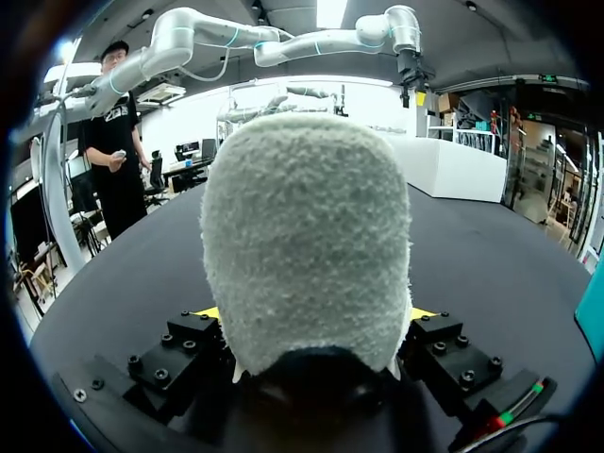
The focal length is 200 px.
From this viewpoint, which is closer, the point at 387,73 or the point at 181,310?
the point at 181,310

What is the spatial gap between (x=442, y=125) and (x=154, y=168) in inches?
239.34

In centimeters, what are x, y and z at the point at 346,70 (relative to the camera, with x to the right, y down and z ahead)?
(71.3, -375.9, 343.0)

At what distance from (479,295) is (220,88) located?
18.008 ft

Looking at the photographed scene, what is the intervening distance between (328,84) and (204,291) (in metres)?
4.893

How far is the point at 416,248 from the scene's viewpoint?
21.3 centimetres

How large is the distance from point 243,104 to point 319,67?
321.4 cm

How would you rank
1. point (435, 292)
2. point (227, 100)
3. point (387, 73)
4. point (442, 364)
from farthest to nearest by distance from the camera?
point (387, 73)
point (227, 100)
point (435, 292)
point (442, 364)

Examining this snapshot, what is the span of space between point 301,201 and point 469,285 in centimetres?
19.3

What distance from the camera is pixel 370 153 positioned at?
4.8 cm

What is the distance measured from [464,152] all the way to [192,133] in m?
5.484

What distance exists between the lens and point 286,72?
3422 millimetres

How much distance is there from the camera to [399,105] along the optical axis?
12.016 ft

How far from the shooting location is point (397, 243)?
0.177 ft

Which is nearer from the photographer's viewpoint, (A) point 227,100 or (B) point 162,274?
(B) point 162,274

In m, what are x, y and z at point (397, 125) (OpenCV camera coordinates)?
(1.861, -2.444, 3.773)

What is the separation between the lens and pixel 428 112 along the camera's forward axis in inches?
143.08

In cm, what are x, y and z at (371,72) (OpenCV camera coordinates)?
(130.8, -379.0, 342.6)

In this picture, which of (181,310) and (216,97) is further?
(216,97)

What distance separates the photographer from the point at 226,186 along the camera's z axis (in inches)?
1.89

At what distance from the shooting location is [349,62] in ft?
10.897

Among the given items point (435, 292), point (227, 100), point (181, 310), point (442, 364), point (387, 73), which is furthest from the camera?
point (387, 73)

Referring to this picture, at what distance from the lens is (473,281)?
5.93 inches
